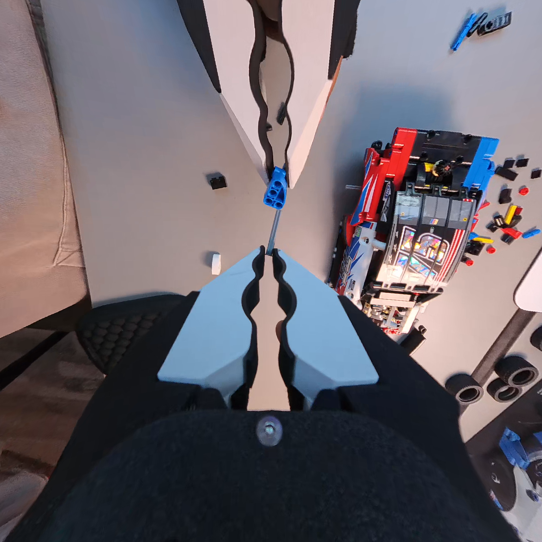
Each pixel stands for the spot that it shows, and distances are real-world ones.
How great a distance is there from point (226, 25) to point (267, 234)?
179 millimetres

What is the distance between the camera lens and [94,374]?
137.3cm

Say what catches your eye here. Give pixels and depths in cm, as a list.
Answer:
- thin grey axle [273,227]: 15.8 cm

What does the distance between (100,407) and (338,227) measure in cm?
26.2

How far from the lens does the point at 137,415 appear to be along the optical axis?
0.182 feet

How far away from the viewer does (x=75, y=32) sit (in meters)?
0.202

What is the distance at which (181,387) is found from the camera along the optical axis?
0.202ft

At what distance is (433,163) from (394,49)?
0.110 meters

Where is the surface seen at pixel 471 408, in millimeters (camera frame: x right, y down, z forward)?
(348, 238, 394)

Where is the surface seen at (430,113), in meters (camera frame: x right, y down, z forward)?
(0.158, -0.156, 0.225)

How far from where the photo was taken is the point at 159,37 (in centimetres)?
20.3

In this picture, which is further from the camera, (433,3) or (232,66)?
(433,3)

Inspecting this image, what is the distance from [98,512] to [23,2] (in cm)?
33.6

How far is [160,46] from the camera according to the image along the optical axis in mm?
205

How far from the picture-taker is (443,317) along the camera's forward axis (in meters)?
0.320

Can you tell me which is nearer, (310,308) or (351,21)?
(310,308)

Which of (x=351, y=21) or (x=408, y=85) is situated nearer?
(x=351, y=21)

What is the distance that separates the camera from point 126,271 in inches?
11.59
